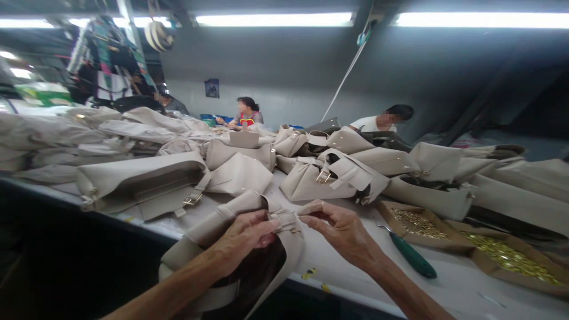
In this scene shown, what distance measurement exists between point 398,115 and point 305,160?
4.656 ft

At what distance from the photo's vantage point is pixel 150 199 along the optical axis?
38.2 centimetres

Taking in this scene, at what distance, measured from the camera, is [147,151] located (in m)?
0.569

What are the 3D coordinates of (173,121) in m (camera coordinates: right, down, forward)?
(-0.590, -0.291, 0.795)

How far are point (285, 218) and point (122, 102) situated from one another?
55.90 inches

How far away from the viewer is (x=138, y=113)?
665mm

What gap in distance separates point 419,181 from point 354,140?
311 mm

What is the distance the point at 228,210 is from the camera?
23.2cm

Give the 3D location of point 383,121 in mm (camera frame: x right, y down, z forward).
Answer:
(1099, -534, 1467)

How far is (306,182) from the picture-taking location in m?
0.436

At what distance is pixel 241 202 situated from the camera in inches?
9.71

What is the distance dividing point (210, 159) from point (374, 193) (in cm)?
64.4

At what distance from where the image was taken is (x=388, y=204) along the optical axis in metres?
0.496

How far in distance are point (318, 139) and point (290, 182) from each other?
39.8cm

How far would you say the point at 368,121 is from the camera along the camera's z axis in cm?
155.2

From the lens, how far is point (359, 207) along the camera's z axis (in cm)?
48.1

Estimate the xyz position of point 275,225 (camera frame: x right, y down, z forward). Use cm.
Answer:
(-0.3, 13.3, 21.5)
